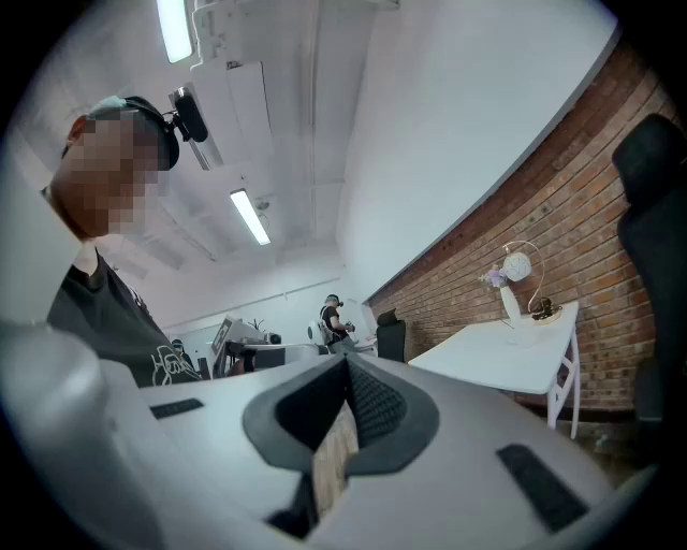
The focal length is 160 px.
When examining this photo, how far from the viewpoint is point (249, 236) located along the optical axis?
3.010 m

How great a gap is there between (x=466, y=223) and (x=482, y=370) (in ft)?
2.881

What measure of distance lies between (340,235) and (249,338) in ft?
11.060

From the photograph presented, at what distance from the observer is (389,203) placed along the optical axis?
1.467m

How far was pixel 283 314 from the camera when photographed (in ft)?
10.725

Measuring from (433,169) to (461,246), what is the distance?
1.852 feet

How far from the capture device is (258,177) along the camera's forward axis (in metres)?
1.905

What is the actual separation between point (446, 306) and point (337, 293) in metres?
2.490

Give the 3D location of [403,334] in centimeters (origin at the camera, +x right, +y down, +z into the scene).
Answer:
(60.7, 63.1, 158.4)

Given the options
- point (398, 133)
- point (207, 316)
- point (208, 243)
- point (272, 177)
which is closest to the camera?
point (398, 133)

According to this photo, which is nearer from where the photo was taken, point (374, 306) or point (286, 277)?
point (374, 306)

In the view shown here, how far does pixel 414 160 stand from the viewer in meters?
0.979

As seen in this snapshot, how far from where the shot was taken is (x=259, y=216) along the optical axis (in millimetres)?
2470

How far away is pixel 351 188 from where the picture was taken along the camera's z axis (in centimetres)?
217.9

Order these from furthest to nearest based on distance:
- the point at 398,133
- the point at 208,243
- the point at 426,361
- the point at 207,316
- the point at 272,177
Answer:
the point at 207,316 > the point at 208,243 > the point at 272,177 > the point at 398,133 > the point at 426,361

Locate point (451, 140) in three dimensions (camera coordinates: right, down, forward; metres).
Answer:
(0.603, -0.760, 0.662)

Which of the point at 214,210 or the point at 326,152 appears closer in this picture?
the point at 326,152

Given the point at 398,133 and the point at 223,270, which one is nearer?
the point at 398,133

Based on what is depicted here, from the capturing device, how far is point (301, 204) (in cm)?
264.2

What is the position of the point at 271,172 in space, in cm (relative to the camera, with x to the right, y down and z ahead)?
(-101.3, -139.8, 189.8)

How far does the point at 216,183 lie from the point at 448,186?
2.697 meters

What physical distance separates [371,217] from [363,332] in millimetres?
2369

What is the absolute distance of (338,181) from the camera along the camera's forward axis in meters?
2.381
